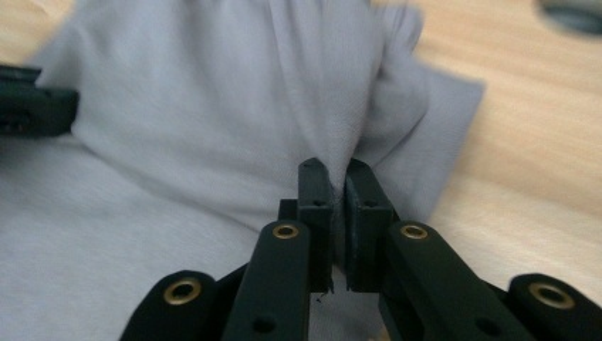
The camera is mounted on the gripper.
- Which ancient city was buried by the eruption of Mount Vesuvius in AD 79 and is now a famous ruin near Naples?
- Pompeii was buried by that eruption.
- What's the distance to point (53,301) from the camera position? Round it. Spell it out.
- Ten centimetres.
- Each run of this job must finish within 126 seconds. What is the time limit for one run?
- 126 seconds
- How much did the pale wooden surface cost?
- Can't tell from a photo.
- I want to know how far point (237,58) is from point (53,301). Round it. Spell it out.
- Twelve centimetres.
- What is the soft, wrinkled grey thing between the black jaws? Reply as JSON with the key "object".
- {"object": "cloth"}
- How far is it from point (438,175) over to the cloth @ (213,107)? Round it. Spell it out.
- Nine centimetres.
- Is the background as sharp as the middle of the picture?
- No, the background looks noticeably blurrier than the middle.
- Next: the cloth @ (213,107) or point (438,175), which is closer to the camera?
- Point (438,175).
